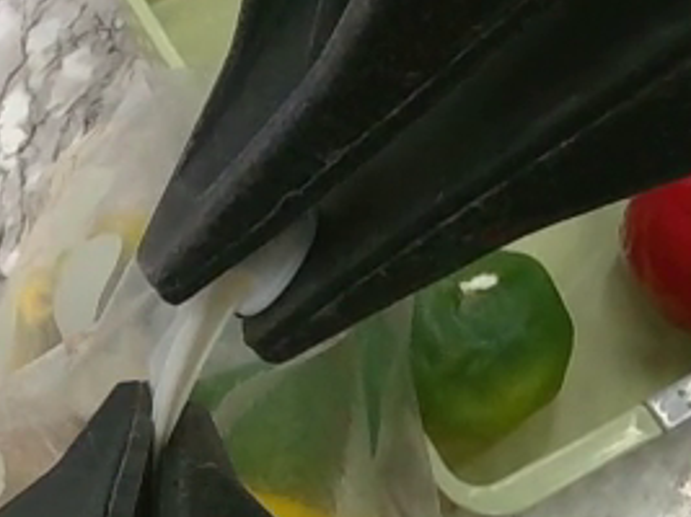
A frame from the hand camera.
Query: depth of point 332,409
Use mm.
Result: The camera is 235 mm from point 332,409.
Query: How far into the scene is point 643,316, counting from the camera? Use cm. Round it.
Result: Roughly 41 cm.
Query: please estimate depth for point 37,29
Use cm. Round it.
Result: Estimated at 47 cm.
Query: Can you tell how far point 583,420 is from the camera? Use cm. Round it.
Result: About 39 cm from the camera.
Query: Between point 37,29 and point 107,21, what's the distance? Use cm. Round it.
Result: That's roughly 3 cm.
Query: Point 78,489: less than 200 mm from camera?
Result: yes
